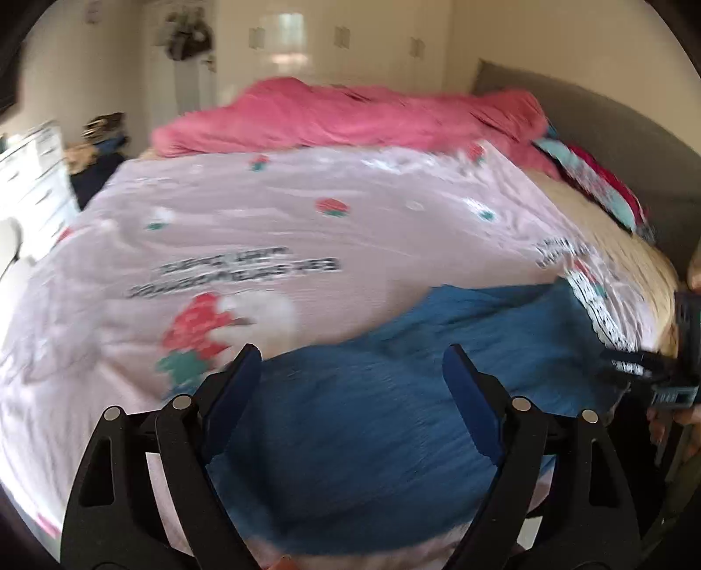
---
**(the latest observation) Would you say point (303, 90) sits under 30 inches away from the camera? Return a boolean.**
False

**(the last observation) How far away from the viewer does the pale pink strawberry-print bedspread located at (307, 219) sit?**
15.7 inches.

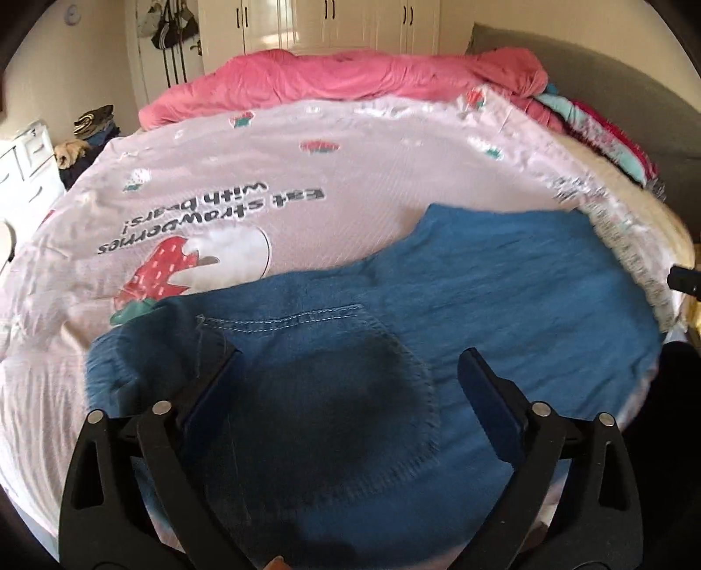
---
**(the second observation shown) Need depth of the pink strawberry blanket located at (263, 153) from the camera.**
13.4 inches.

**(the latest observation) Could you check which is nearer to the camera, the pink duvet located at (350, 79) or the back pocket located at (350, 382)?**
The back pocket.

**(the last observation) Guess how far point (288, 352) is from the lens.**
5.0 inches.

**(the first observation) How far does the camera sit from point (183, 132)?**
25.1 inches.

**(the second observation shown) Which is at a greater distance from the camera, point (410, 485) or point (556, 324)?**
Point (556, 324).

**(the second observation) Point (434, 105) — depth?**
21.9 inches.

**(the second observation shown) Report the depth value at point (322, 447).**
3.9 inches.

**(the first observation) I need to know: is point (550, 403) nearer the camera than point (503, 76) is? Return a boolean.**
True

